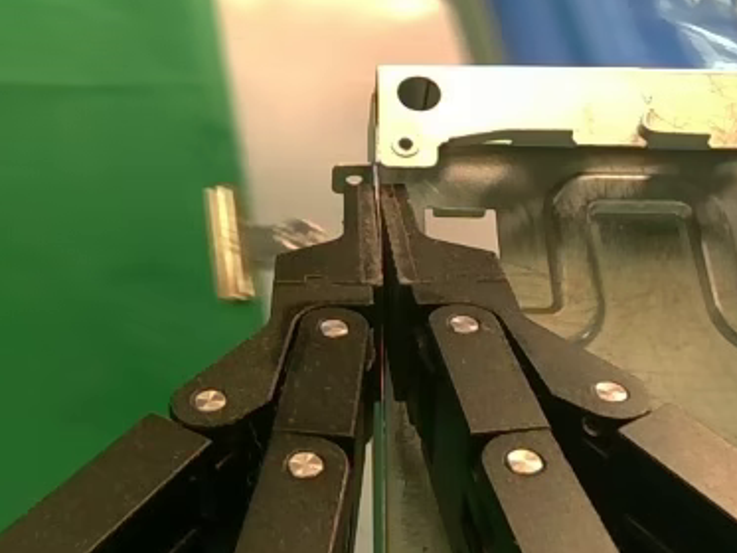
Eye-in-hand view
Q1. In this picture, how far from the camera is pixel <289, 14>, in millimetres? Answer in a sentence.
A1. Pixel <289, 14> sits 623 millimetres from the camera.

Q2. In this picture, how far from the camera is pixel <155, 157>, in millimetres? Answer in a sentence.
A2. Pixel <155, 157> sits 534 millimetres from the camera.

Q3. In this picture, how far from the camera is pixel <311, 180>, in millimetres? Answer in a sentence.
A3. Pixel <311, 180> sits 578 millimetres from the camera.

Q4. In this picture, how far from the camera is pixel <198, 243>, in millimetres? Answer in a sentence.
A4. Pixel <198, 243> sits 525 millimetres from the camera.

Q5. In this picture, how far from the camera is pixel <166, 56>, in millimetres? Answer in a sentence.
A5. Pixel <166, 56> sits 564 millimetres from the camera.

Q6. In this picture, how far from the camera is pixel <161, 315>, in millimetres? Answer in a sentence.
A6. Pixel <161, 315> sits 499 millimetres from the camera.

